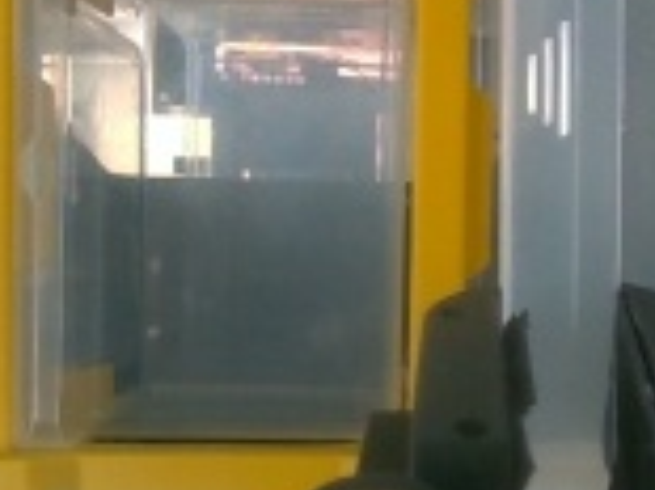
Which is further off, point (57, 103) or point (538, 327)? Point (57, 103)
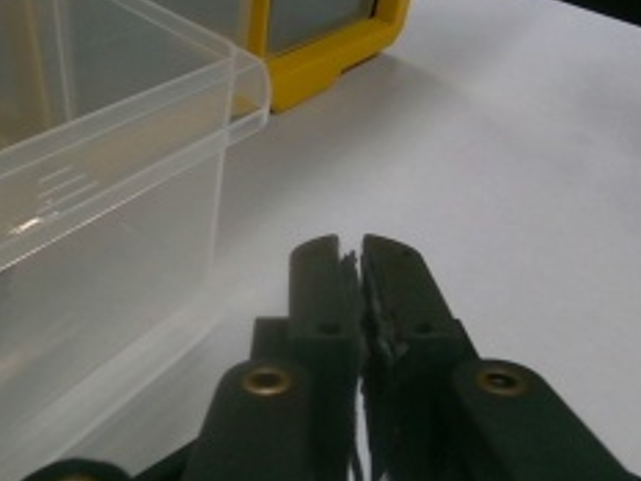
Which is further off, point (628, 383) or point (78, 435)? Point (628, 383)
